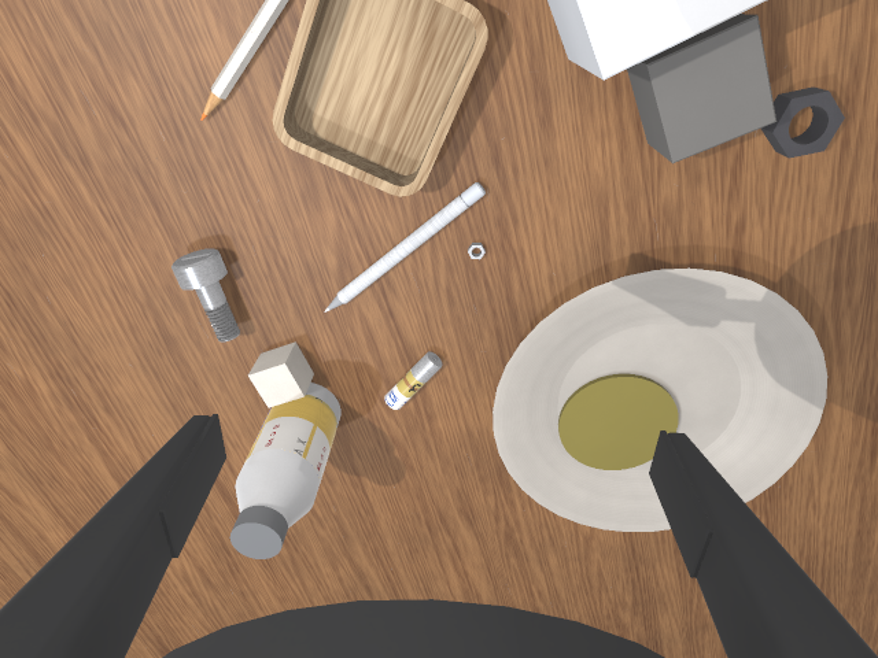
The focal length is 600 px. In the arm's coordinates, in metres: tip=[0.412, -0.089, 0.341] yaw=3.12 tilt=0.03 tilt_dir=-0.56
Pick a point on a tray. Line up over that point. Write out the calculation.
Tray: pixel (377, 85)
Spot straight below the gripper: (457, 165)
Offset right in the picture ≈ -0.047 m
Offset up in the picture ≈ 0.043 m
Picture right, in the arm's axes = (cos(yaw), sin(yaw)) = (cos(3.12), sin(3.12)) = (-1.000, 0.022)
Picture up, in the arm's axes = (-sin(yaw), cos(yaw)) = (-0.022, -1.000)
Move = offset right × picture right + offset up × picture up = -0.047 × (-1.000, 0.022) + 0.043 × (-0.022, -1.000) = (0.046, -0.044) m
Goal = tip + move = (0.412, -0.089) + (0.046, -0.044) = (0.458, -0.133) m
Length of the move = √(0.046² + (-0.044)²) = 0.064 m
Lined up already (within 0.02 m)? 0.064 ≥ 0.02, so no
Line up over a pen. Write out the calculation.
Pen: pixel (409, 244)
Spot straight below the gripper: (457, 165)
Offset right in the picture ≈ -0.028 m
Offset up in the picture ≈ -0.049 m
Picture right, in the arm's axes = (cos(yaw), sin(yaw)) = (cos(3.12), sin(3.12)) = (-1.000, 0.022)
Picture up, in the arm's axes = (-sin(yaw), cos(yaw)) = (-0.022, -1.000)
Move = offset right × picture right + offset up × picture up = -0.028 × (-1.000, 0.022) + (-0.049) × (-0.022, -1.000) = (0.029, 0.048) m
Goal = tip + move = (0.412, -0.089) + (0.029, 0.048) = (0.441, -0.041) m
Length of the move = √(0.029² + 0.048²) = 0.056 m
Lined up already (within 0.02 m)? 0.056 ≥ 0.02, so no
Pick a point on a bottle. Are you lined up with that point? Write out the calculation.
Bottle: pixel (284, 470)
Spot straight below the gripper: (457, 165)
Offset right in the picture ≈ -0.096 m
Offset up in the picture ≈ -0.167 m
Picture right, in the arm's axes = (cos(yaw), sin(yaw)) = (cos(3.12), sin(3.12)) = (-1.000, 0.022)
Picture up, in the arm's axes = (-sin(yaw), cos(yaw)) = (-0.022, -1.000)
Move = offset right × picture right + offset up × picture up = -0.096 × (-1.000, 0.022) + (-0.167) × (-0.022, -1.000) = (0.100, 0.165) m
Goal = tip + move = (0.412, -0.089) + (0.100, 0.165) = (0.512, 0.076) m
Length of the move = √(0.100² + 0.165²) = 0.193 m
Lined up (within 0.02 m)? 0.193 ≥ 0.02, so no
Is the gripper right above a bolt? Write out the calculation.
Bolt: pixel (209, 288)
Spot straight below the gripper: (457, 165)
Offset right in the picture ≈ -0.155 m
Offset up in the picture ≈ -0.080 m
Picture right, in the arm's axes = (cos(yaw), sin(yaw)) = (cos(3.12), sin(3.12)) = (-1.000, 0.022)
Picture up, in the arm's axes = (-sin(yaw), cos(yaw)) = (-0.022, -1.000)
Move = offset right × picture right + offset up × picture up = -0.155 × (-1.000, 0.022) + (-0.080) × (-0.022, -1.000) = (0.157, 0.077) m
Goal = tip + move = (0.412, -0.089) + (0.157, 0.077) = (0.569, -0.012) m
Length of the move = √(0.157² + 0.077²) = 0.175 m
Lined up (within 0.02 m)? 0.175 ≥ 0.02, so no
